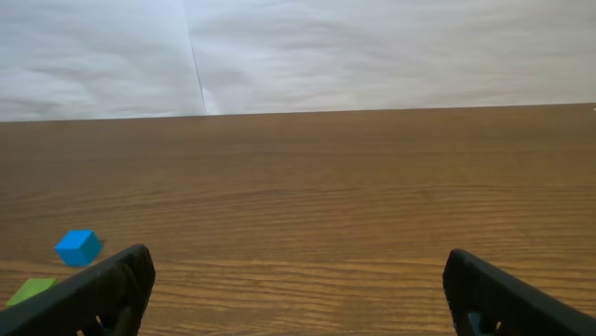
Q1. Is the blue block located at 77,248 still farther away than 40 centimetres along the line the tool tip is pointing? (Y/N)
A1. N

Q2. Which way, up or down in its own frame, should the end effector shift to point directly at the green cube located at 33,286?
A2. To aim directly at the green cube located at 33,286, the end effector must shift, in its own frame, down.

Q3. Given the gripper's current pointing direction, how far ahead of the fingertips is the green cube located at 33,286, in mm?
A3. Something like 110 millimetres.

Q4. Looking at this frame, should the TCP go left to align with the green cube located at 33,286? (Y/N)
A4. Y

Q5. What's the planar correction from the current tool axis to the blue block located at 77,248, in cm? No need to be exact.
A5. Move the gripper 23 centimetres to the left and 14 centimetres down.

